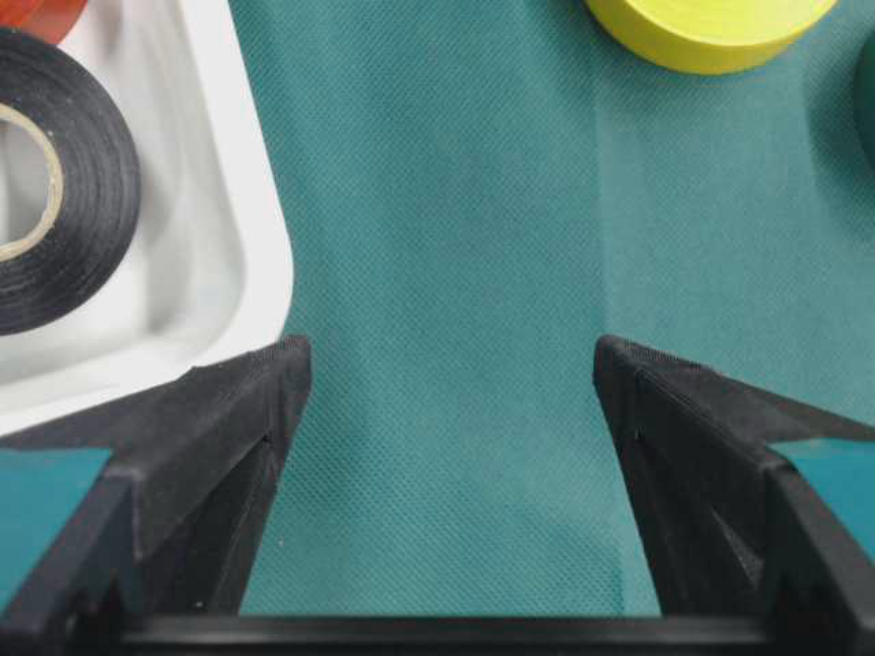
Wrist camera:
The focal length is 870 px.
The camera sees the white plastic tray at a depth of 8.5 inches.
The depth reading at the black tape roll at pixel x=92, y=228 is 7.7 inches.
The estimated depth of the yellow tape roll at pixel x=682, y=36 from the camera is 8.5 inches.
